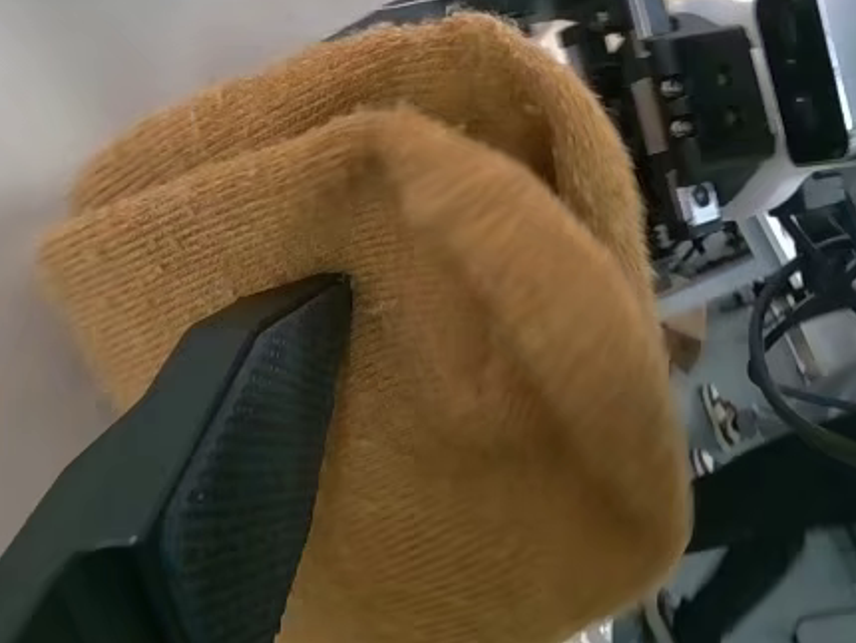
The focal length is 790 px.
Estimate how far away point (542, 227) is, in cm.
8.9
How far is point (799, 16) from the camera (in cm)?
15.0
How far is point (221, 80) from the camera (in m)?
0.17
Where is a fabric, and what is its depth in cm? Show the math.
Pixel: (504, 500)
Edges: (258, 79), (566, 636)
Size in pixels = √((566 − 258)² + (636 − 79)²) = 636 px
True size ≈ 8.5 cm
Distance from the camera = focal length × true size ÷ size in pixels = 790 × 8.5 ÷ 636 = 10.6 cm
